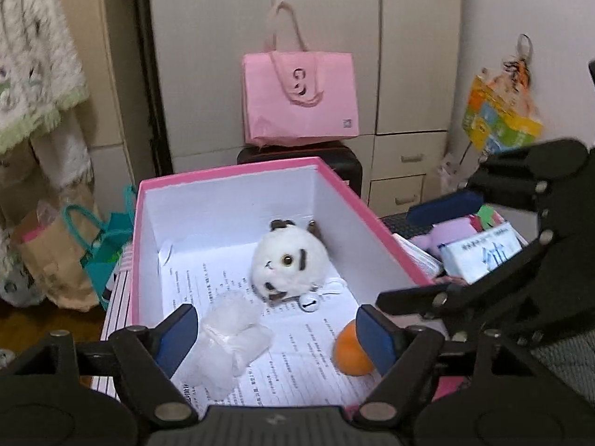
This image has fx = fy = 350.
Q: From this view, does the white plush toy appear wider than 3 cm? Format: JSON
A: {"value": true}
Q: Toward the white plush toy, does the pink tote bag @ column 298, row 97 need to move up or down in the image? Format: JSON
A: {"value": "down"}
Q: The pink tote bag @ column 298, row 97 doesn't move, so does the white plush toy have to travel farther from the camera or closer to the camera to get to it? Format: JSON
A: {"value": "farther"}
